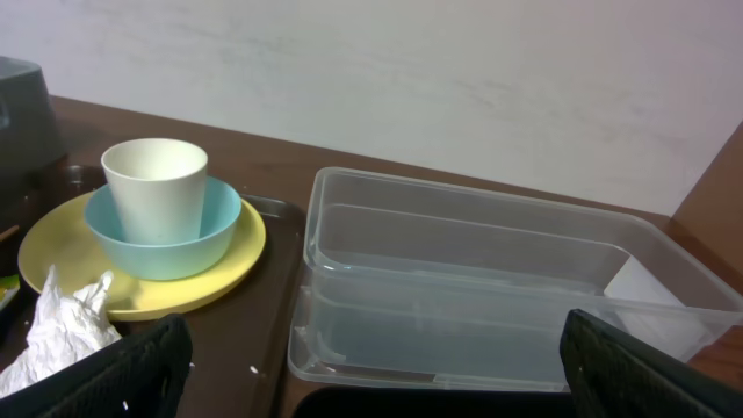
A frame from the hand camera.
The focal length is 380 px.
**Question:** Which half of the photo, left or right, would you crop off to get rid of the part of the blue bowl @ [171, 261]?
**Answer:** left

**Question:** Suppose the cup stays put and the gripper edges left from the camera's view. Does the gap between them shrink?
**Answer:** yes

